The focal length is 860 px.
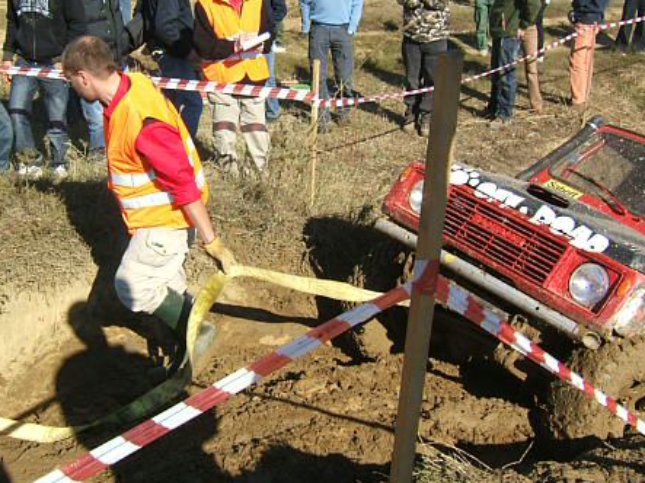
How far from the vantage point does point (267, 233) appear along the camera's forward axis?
659 centimetres

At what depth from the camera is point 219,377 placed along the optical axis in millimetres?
5553

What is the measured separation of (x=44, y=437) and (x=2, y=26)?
10252mm

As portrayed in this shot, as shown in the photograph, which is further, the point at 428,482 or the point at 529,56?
the point at 529,56

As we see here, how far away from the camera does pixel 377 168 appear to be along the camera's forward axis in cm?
890

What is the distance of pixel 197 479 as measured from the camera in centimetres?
455

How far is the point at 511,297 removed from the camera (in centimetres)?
475

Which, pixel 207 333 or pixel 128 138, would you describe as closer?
pixel 128 138

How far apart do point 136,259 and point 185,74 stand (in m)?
3.21

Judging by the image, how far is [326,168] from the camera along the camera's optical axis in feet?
26.5

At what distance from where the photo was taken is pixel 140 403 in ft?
15.5

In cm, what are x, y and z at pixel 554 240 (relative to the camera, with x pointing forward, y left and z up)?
(480, -126, 0)

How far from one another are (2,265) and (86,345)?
2.55 ft

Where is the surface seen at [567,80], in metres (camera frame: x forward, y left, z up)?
(13.24, -3.64, 2.39)

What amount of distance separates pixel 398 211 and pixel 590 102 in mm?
7618

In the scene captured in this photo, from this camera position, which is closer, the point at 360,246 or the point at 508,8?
the point at 360,246

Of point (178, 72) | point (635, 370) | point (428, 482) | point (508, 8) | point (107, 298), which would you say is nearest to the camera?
point (428, 482)

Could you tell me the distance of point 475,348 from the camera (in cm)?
533

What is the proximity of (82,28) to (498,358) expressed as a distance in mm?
4418

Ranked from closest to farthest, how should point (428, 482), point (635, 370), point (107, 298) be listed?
1. point (428, 482)
2. point (635, 370)
3. point (107, 298)

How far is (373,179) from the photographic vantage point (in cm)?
846

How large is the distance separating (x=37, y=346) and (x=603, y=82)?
10.0 m

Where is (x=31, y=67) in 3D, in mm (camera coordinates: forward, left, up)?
(6993, 2380, 1424)
